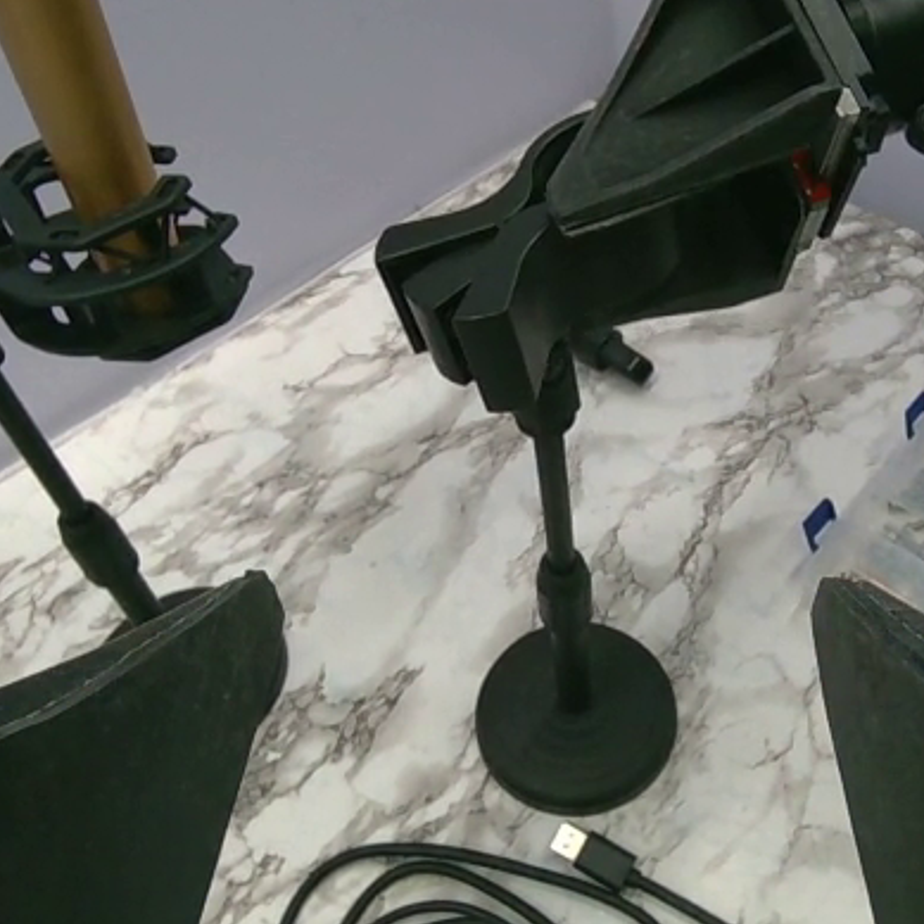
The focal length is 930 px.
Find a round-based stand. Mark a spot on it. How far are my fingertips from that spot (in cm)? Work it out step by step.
Where the fingertips would meet: at (550, 606), depth ≈ 14.9 cm
Round-based stand: at (561, 761), depth ≈ 48.3 cm
Forward = object depth - fingertip depth = 48.3 - 14.9 = 33.4 cm
Right of the fingertips ≈ -0.9 cm
Down from the fingertips ≈ 12.3 cm
Distance = √(forward² + right² + down²) = √(33.4² + (-0.9)² + 12.3²) = 35.6 cm
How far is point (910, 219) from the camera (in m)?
0.820
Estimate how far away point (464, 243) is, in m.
0.264
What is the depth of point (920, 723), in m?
0.104
